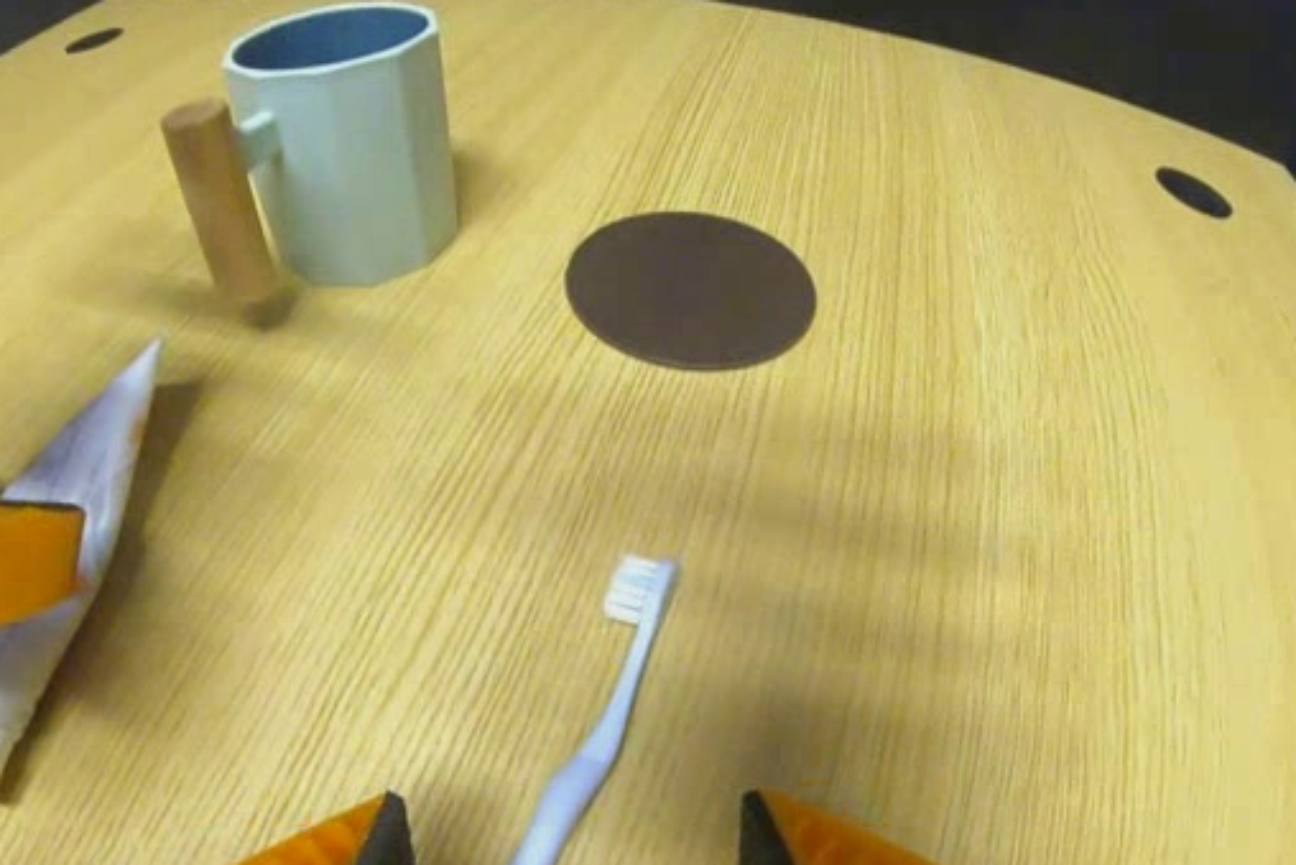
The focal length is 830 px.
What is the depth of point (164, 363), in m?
0.247
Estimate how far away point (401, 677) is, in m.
0.179
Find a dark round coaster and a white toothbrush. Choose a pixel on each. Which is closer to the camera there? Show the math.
Dark round coaster: pixel (687, 281), depth: about 26.3 cm
White toothbrush: pixel (641, 583), depth: about 19.2 cm
Depths: 19.2 < 26.3
Closer: white toothbrush
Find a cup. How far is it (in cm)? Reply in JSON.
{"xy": [322, 123], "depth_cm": 21.7}
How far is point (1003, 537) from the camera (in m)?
0.198
